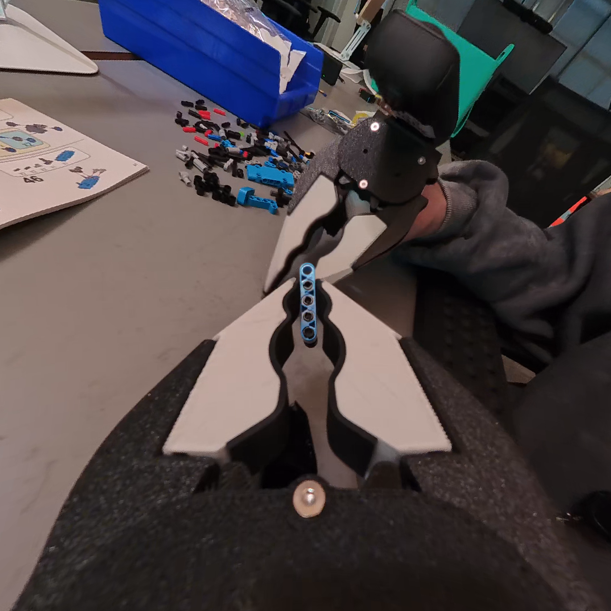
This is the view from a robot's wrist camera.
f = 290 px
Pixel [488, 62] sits 102.3 centimeters from the camera.
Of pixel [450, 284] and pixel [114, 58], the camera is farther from pixel [114, 58].
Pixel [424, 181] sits 20.7 centimeters from the camera.
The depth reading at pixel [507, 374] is 33.7 centimeters.
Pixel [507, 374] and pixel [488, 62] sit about 123.1 centimeters from each other.
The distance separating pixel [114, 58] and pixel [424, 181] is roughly 47.7 centimeters.
